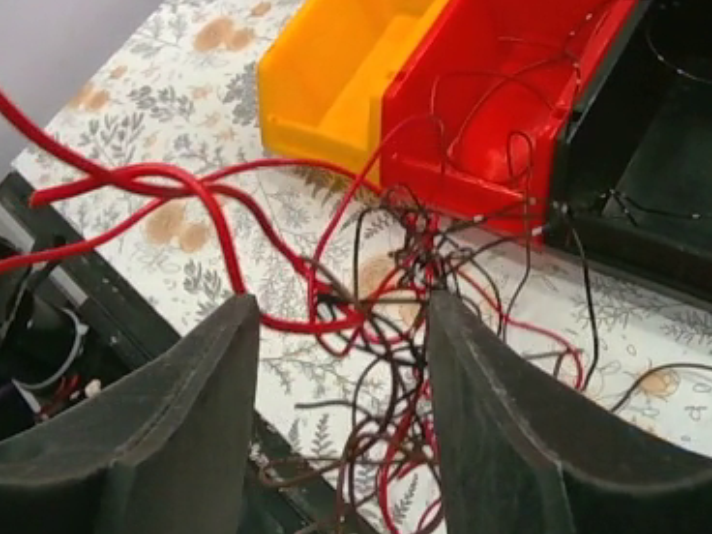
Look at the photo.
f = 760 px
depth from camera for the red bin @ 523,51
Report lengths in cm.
53.3 centimeters.
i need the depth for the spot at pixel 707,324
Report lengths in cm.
40.0 centimeters.
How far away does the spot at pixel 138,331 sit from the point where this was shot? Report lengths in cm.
58.0 centimeters.
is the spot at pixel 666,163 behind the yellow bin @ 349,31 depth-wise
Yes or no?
No.
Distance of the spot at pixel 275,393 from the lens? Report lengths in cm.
49.7 centimeters.
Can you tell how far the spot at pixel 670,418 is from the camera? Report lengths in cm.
38.6 centimeters.
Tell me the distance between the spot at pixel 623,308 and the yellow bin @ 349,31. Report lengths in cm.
30.5 centimeters.
